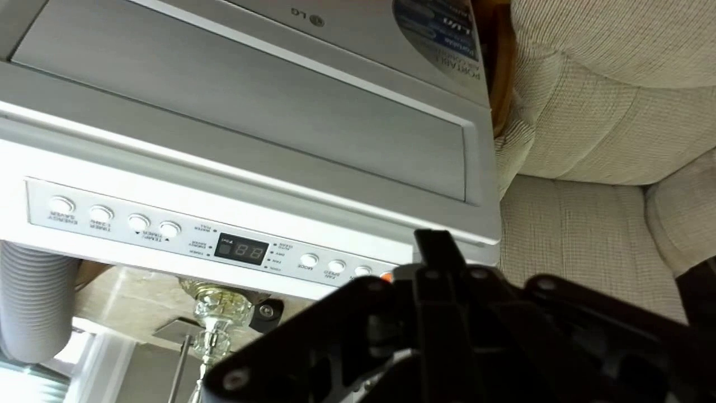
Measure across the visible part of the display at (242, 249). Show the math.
Real span ~ 4.0 cm
Endpoints: (217, 244), (264, 254)
Span in the image = sqrt((264 - 217)**2 + (254 - 244)**2) = 48 px
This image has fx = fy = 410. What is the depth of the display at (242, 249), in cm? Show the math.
Depth = focal length * real span / span in the image = 410 * 4.0 / 48 = 34.2 cm
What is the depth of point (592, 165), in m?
0.834
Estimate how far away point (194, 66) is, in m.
0.332
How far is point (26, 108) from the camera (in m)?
0.259
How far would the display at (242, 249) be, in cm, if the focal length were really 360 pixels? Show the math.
Depth = focal length * real span / span in the image = 360 * 4.0 / 48 = 30.0 cm
